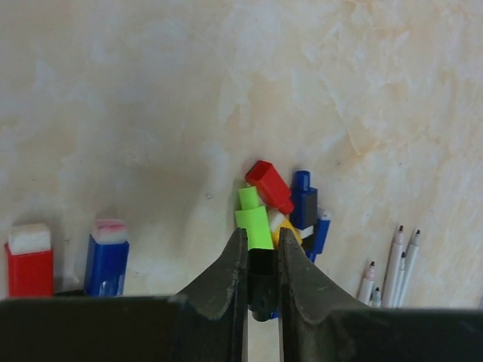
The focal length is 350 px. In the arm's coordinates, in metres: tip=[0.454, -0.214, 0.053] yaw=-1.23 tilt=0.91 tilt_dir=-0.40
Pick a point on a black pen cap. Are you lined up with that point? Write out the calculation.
Black pen cap: pixel (263, 272)
Spot straight below the gripper: (217, 216)
Gap right in the picture ≈ -0.016 m, ignoring height (the point only appears right of the landing spot because of the viewpoint)
Gap up in the picture ≈ -0.005 m
Picture right, in the arm's axes = (cos(yaw), sin(yaw)) = (cos(-1.23), sin(-1.23)) = (0.334, -0.942)
Picture up, in the arm's axes = (-sin(yaw), cos(yaw)) = (0.942, 0.334)
Move = gap right × picture right + gap up × picture up = -0.016 × (0.334, -0.942) + (-0.005) × (0.942, 0.334) = (-0.010, 0.013) m
Goal = tip + move = (0.454, -0.214) + (-0.010, 0.013) = (0.444, -0.201) m
Length of the move = √((-0.010)² + 0.013²) = 0.016 m
Lined up (within 0.02 m)? 0.016 < 0.02, so yes
